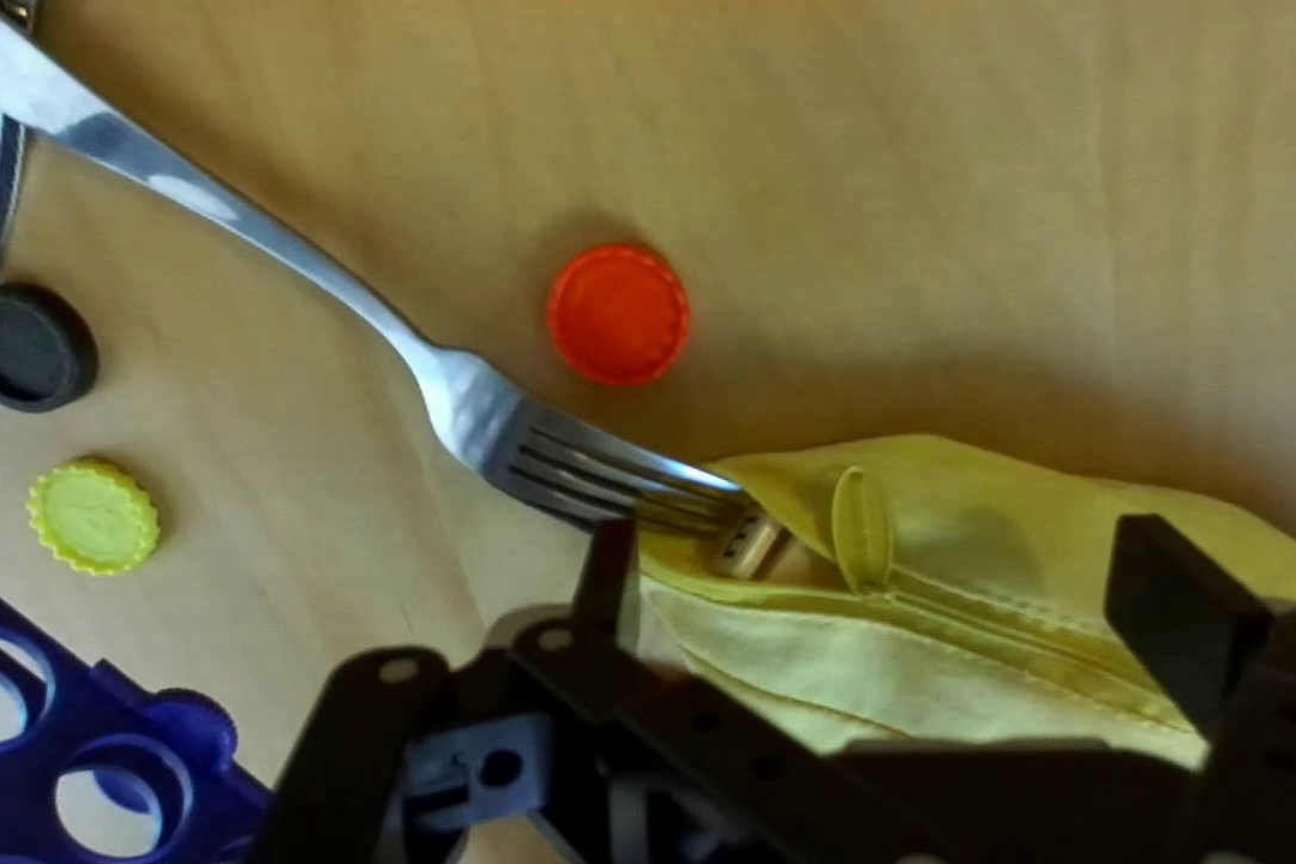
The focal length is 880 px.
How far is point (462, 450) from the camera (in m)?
0.208
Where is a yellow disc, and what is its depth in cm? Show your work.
Pixel: (94, 517)
Edge pixels: (48, 472), (140, 564)
Size in pixels = sqrt((140 - 48)**2 + (564 - 472)**2) = 130 px
True size ~ 3.2 cm
Distance = focal length * true size / size in pixels = 880 * 3.2 / 130 = 21.7 cm
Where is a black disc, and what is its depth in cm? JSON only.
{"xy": [23, 348], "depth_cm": 21.5}
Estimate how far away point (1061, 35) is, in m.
0.171
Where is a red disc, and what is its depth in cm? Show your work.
Pixel: (618, 315)
Edge pixels: (545, 315), (690, 315)
Size in pixels = 690 - 545 = 145 px
True size ~ 3.3 cm
Distance = focal length * true size / size in pixels = 880 * 3.3 / 145 = 20.0 cm
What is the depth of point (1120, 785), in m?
0.090
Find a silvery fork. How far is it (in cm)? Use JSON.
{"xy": [303, 259], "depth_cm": 20.0}
